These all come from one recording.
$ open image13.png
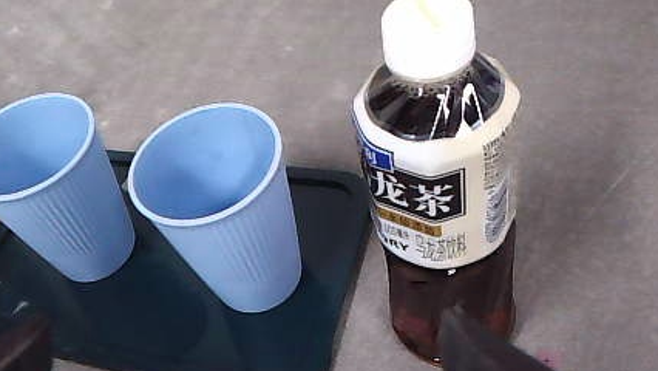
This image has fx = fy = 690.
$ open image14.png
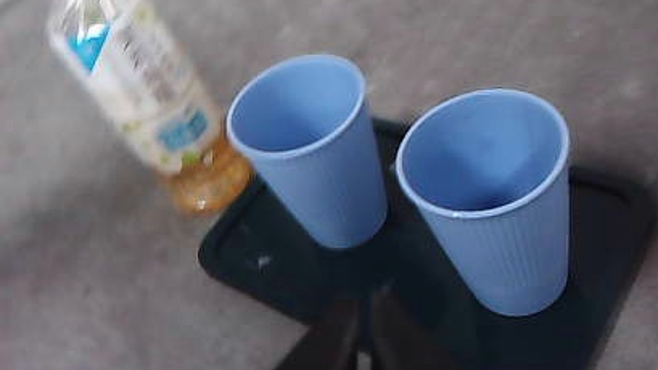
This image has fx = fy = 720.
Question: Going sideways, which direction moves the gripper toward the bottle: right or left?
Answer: left

